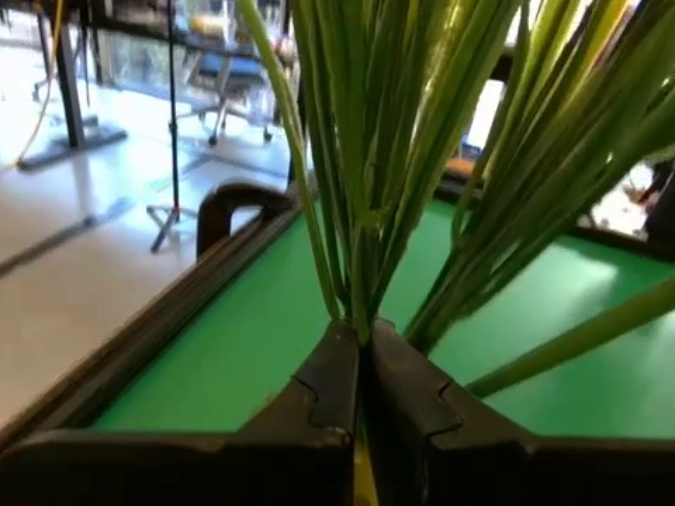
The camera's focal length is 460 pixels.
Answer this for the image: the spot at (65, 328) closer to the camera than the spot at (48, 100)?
Yes.
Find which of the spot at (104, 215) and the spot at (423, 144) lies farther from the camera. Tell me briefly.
The farther one is the spot at (104, 215).
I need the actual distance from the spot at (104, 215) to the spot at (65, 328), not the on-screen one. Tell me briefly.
I'd say 0.78 m.
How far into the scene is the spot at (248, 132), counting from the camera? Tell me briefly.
The depth is 3.31 m.
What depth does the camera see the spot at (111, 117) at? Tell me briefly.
It's about 3.08 m away.
